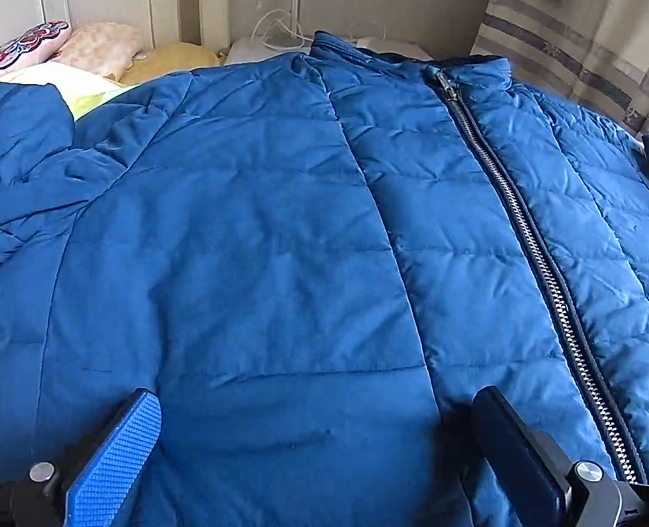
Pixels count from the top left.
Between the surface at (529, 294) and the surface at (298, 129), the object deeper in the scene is the surface at (298, 129).
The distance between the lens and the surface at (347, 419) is ten centimetres.
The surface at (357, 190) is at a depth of seventeen centimetres.
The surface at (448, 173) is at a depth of eighteen centimetres.
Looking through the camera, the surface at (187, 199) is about fifteen centimetres away.
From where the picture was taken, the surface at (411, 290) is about thirteen centimetres away.
